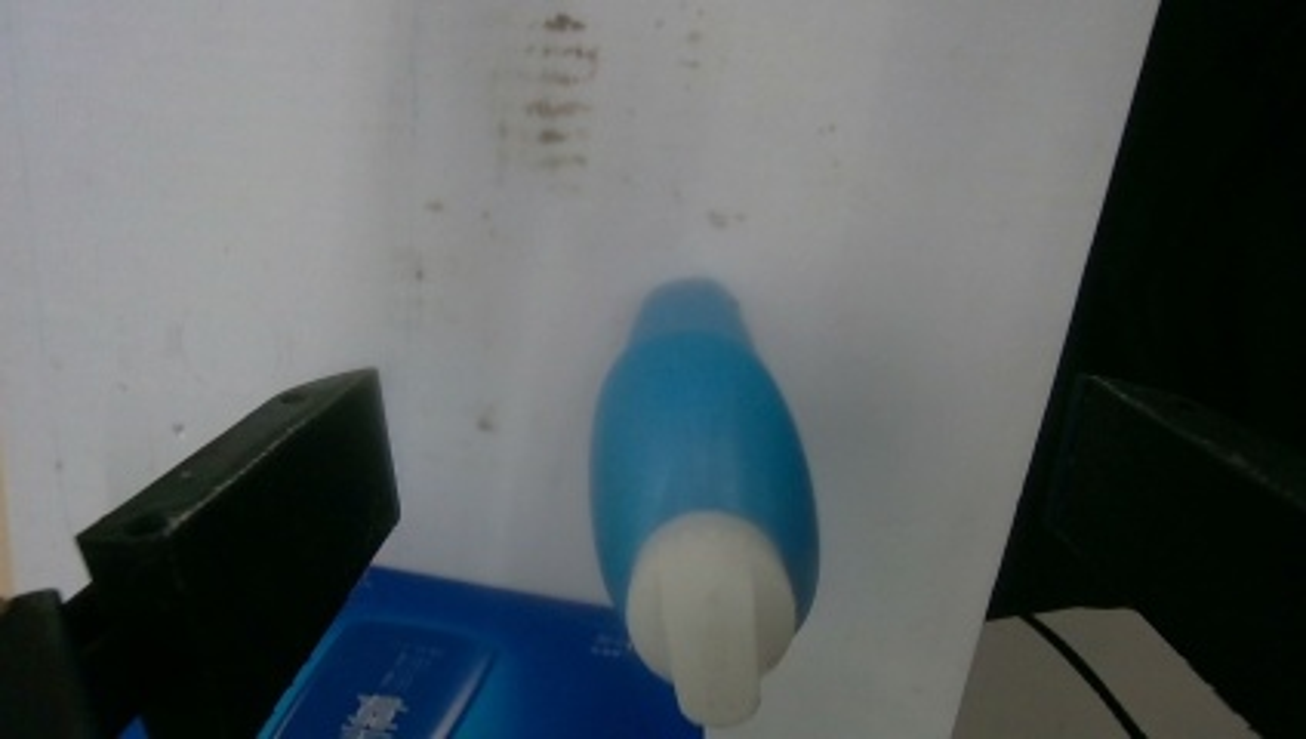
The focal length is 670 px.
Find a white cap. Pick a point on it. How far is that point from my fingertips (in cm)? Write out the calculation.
Where the fingertips would meet: pixel (710, 414), depth ≈ 11.4 cm
White cap: pixel (709, 601), depth ≈ 12.7 cm
Ahead = object depth − fingertip depth = 12.7 − 11.4 = 1.3 cm
Right of the fingertips ≈ 0.1 cm
Down from the fingertips ≈ 3.6 cm
Distance = √(ahead² + right² + down²) = √(1.3² + 0.1² + 3.6²) = 3.8 cm
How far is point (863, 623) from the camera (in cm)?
33.2
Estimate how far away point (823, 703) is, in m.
0.343
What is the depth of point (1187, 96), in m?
0.330
